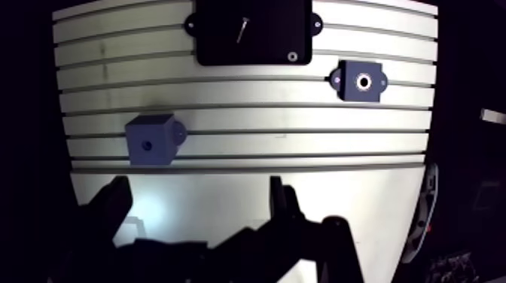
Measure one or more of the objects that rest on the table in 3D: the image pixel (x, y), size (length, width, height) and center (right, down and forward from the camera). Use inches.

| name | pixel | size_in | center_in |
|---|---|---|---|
| gray block with hole | [353, 80] | [4.5, 2.9, 1.0] | [7.8, -4.5, 19.8] |

